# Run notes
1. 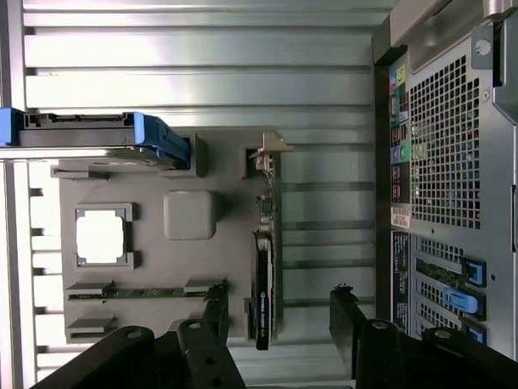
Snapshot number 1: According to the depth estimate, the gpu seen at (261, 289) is 0.26 meters from the camera.
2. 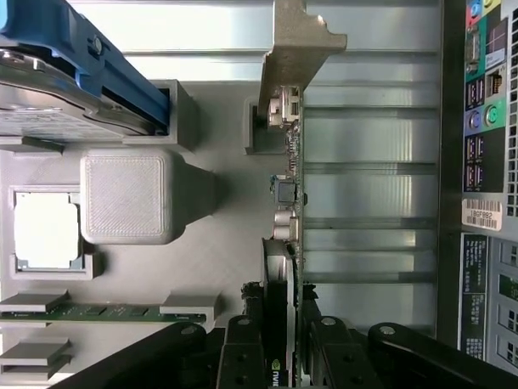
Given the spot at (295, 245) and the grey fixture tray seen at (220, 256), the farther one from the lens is the grey fixture tray seen at (220, 256).
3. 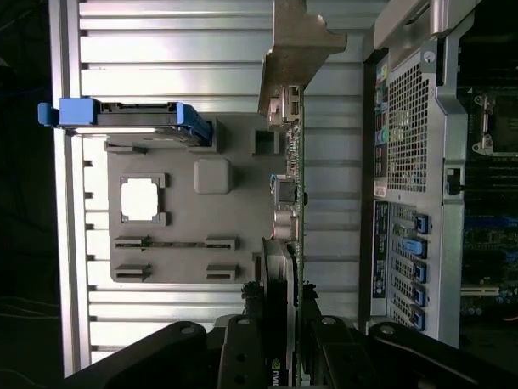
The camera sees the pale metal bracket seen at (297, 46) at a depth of 0.11 meters.
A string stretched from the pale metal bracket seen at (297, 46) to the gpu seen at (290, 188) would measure 0.06 meters.
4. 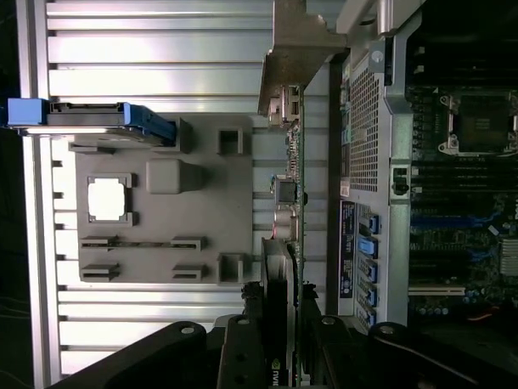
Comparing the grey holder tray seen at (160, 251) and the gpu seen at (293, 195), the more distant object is the grey holder tray.
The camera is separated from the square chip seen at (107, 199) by 0.40 meters.
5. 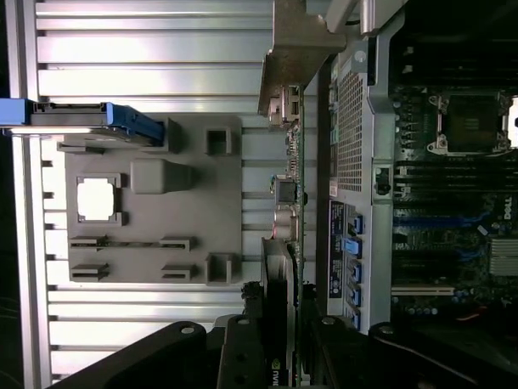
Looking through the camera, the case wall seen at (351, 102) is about 0.30 meters away.
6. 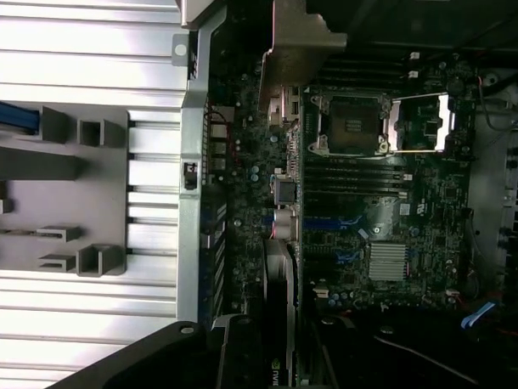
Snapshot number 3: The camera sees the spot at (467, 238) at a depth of 0.40 meters.
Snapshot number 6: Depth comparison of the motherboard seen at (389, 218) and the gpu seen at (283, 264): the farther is the motherboard.
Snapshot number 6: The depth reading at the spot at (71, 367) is 0.43 meters.
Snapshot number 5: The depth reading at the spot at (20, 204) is 0.42 meters.
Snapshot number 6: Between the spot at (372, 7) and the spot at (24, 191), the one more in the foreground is the spot at (372, 7).
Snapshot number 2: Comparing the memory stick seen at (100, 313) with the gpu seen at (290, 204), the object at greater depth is the memory stick.
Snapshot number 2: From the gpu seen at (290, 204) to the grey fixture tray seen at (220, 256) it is 0.11 meters.
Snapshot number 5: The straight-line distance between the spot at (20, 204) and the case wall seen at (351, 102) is 0.42 meters.
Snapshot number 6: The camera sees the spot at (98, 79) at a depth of 0.41 meters.
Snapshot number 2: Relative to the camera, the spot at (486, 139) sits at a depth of 0.20 meters.
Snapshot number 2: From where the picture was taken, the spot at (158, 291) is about 0.24 meters away.
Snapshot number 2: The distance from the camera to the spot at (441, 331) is 0.23 meters.
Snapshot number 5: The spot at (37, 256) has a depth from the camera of 0.43 meters.
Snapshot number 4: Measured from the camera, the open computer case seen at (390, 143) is 0.24 meters away.
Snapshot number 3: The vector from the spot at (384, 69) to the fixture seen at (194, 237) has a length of 0.29 meters.
